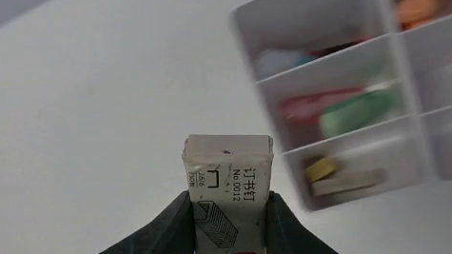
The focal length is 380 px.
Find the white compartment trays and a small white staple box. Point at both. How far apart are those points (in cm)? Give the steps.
White compartment trays: pixel (408, 44), depth ≈ 25.0 cm
Small white staple box: pixel (228, 204), depth ≈ 13.1 cm
Difference across the image ≈ 14.7 cm
Depth difference = 25.0 - 13.1 = 11.9 cm
Total distance = √(difference across the image² + depth difference²) = √(14.7² + 11.9²) = 18.9 cm
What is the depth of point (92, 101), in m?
0.449
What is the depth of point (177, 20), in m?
0.420
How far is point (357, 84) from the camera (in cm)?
31.8
